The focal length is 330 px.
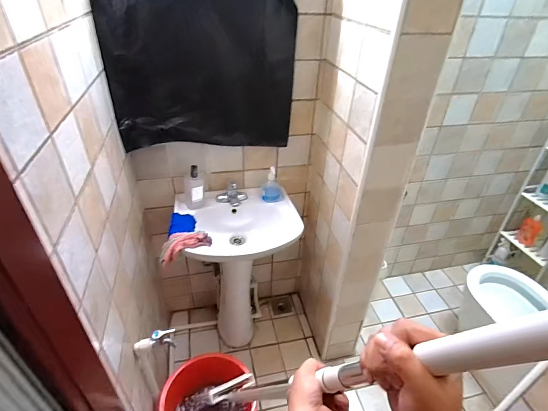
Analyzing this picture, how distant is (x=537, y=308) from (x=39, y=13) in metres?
2.10

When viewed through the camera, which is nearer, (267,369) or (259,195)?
(259,195)

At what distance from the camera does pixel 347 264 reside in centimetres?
128.2

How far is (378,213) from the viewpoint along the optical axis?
3.995 ft

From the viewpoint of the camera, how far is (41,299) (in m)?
0.32

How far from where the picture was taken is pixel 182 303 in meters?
1.81

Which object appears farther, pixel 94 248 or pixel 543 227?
pixel 543 227

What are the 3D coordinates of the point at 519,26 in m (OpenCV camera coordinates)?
(1.045, -0.765, 1.399)

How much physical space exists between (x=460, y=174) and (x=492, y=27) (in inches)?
28.76

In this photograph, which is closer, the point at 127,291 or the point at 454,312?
the point at 127,291

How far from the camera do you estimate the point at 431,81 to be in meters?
0.93

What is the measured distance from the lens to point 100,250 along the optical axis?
0.82 m

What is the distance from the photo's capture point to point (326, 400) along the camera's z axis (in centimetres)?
45.4

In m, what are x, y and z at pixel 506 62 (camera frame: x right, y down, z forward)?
(1.055, -0.649, 1.485)

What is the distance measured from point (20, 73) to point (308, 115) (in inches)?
40.54

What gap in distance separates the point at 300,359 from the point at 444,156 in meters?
1.29

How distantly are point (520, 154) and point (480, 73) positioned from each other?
0.66 m

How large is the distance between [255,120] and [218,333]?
1150mm

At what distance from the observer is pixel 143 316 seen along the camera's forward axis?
120.3cm

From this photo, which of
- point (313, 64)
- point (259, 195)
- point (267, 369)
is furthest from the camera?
point (267, 369)

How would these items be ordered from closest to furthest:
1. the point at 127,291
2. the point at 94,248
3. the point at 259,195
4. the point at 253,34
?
the point at 94,248 → the point at 127,291 → the point at 253,34 → the point at 259,195

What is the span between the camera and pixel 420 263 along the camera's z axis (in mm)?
2239

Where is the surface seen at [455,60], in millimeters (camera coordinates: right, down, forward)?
(788, -630, 1422)
